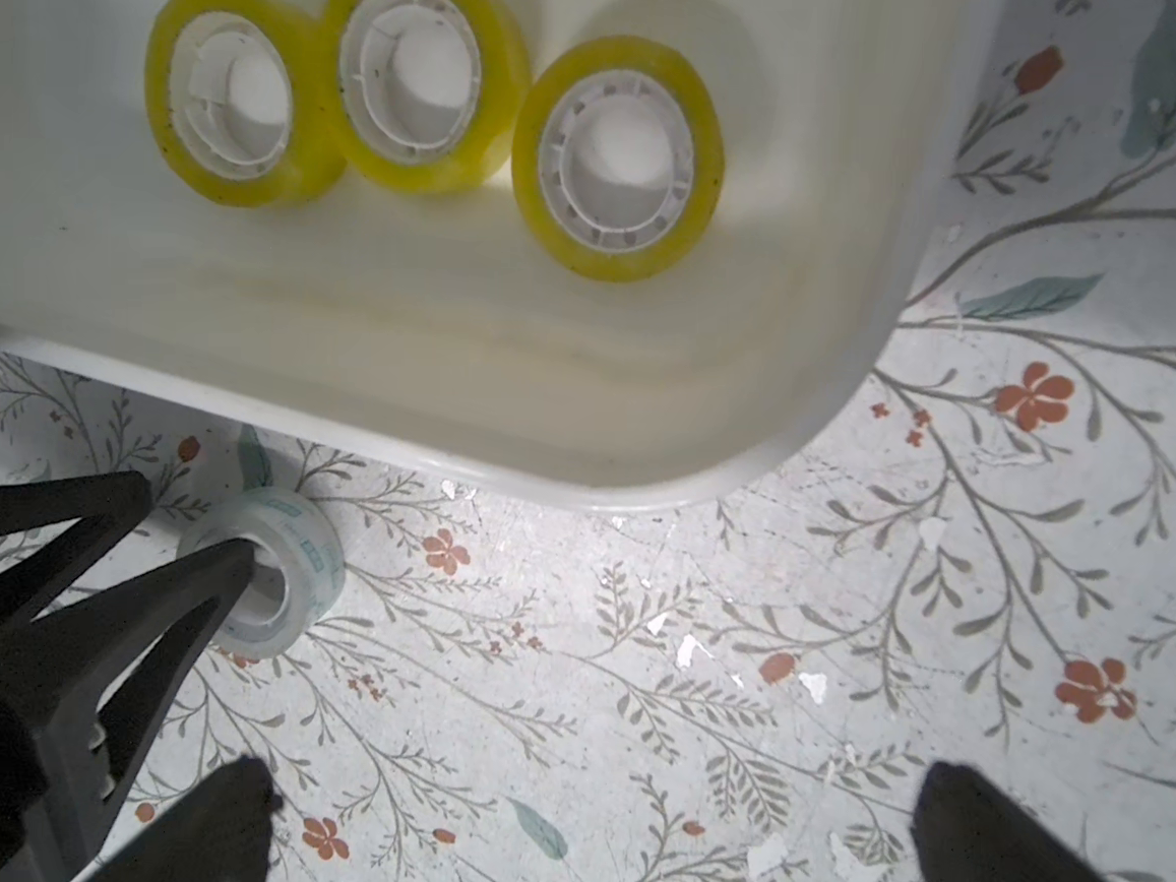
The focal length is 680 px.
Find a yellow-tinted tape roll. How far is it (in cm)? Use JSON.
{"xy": [621, 204], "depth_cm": 17.1}
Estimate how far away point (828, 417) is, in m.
0.110
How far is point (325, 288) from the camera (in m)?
0.192
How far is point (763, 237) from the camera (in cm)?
16.8
